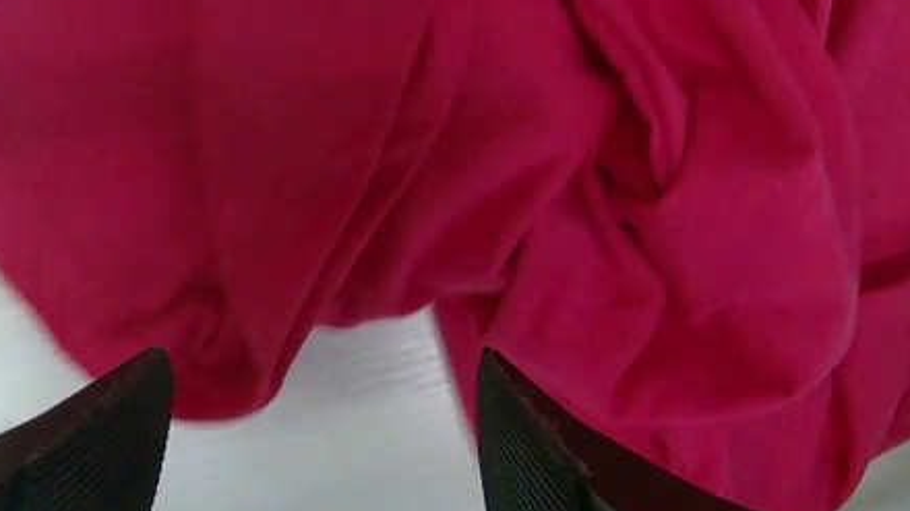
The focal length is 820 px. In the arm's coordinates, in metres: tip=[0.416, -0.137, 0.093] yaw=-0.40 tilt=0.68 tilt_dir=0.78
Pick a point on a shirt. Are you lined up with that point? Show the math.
Shirt: pixel (518, 79)
Going straight down, the gripper lands at: (270, 297)
Error right in the image ≈ 0.056 m
Error up in the image ≈ 0.050 m
Image right, in the arm's axes = (cos(yaw), sin(yaw)) = (cos(-0.40), sin(-0.40)) = (0.921, -0.389)
Image up, in the arm's axes = (-sin(yaw), cos(yaw)) = (0.389, 0.921)
Move = error right × image right + error up × image up = 0.056 × (0.921, -0.389) + 0.050 × (0.389, 0.921) = (0.071, 0.024) m
New position = tip + move = (0.416, -0.137) + (0.071, 0.024) = (0.487, -0.113) m
Distance to move = √(0.071² + 0.024²) = 0.075 m
Lined up (within 0.02 m)? 0.075 ≥ 0.02, so no
